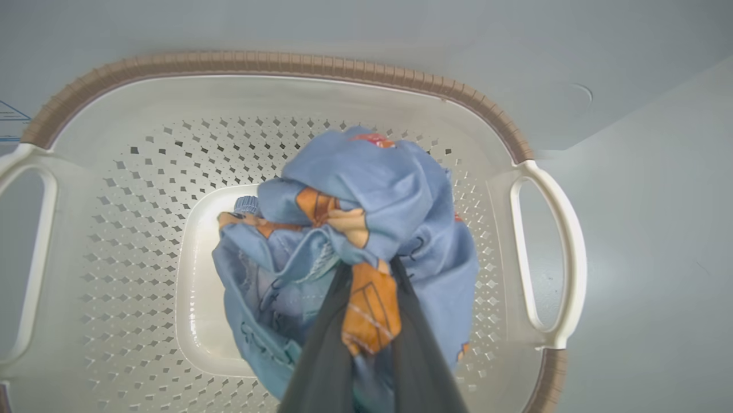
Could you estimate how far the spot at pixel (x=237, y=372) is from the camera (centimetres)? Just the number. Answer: 24.2
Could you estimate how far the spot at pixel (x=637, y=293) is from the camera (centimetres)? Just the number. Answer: 35.9
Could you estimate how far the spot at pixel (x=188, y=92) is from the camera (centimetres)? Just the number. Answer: 17.1
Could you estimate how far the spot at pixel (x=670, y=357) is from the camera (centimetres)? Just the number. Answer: 34.5
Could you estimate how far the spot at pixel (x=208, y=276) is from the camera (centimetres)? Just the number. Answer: 25.8
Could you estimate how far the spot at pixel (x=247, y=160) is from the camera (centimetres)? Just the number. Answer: 24.9
